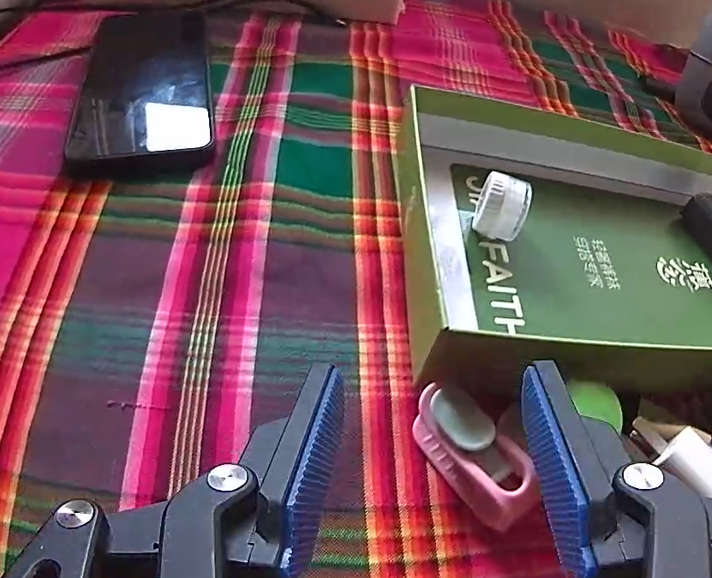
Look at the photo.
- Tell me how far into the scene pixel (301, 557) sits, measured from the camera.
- 7.8 centimeters.
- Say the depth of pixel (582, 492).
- 7.4 centimeters.
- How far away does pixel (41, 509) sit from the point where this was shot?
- 13.3 centimeters.
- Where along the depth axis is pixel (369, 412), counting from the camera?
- 17.3 centimeters.
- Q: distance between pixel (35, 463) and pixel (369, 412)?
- 11.5 centimeters.
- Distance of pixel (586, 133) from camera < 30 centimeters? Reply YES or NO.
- YES.
